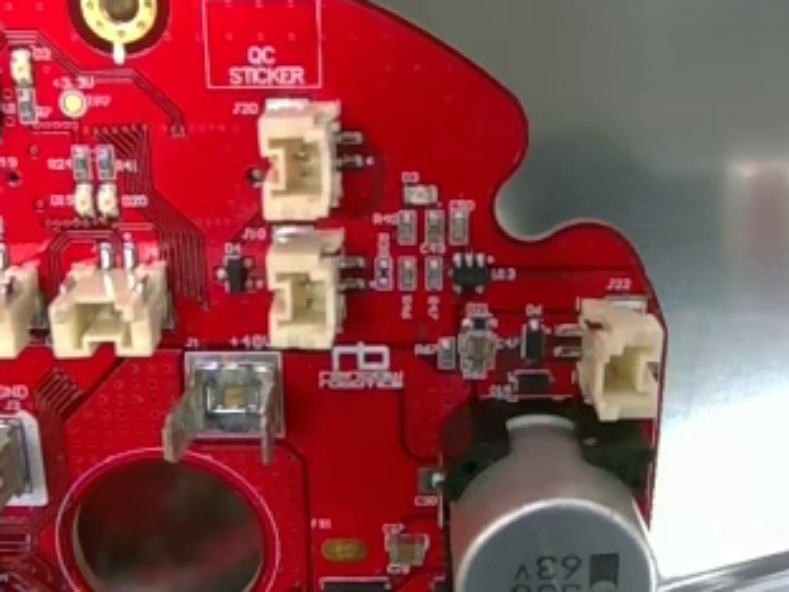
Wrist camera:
At its longest, the white connector at (302, 148) measures roughly 0.01 metres.
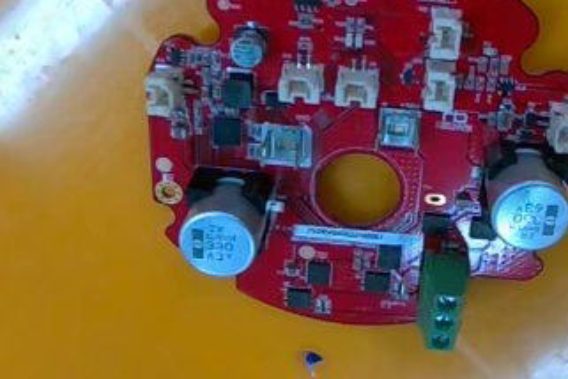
At its longest, the green connector measures roughly 0.02 metres.
